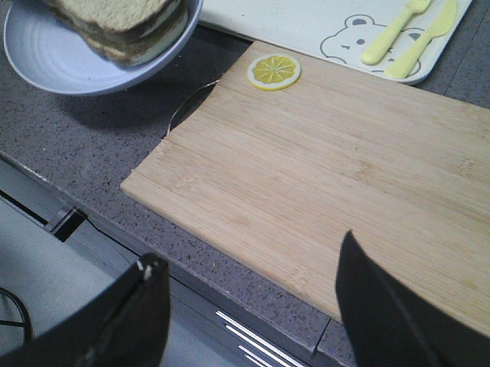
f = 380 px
* **the plate at (x=53, y=62) observed depth:** 420 millimeters
* **the tray at (x=306, y=23) observed depth:** 481 millimeters
* **the tray at (x=306, y=23) up/down offset (gripper frame):** up 82 millimeters
* **offset from gripper axis to the plate at (x=53, y=62):** left 214 millimeters, up 40 millimeters
* **end effector lateral offset to the tray at (x=306, y=23):** right 75 millimeters
